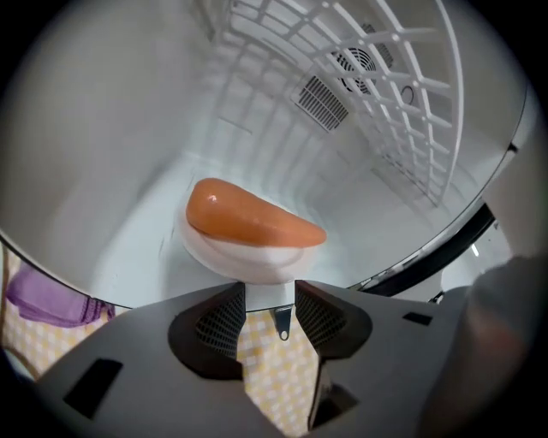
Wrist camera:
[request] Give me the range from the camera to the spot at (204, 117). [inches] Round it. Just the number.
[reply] 6
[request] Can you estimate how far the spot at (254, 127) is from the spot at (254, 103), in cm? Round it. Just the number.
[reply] 4
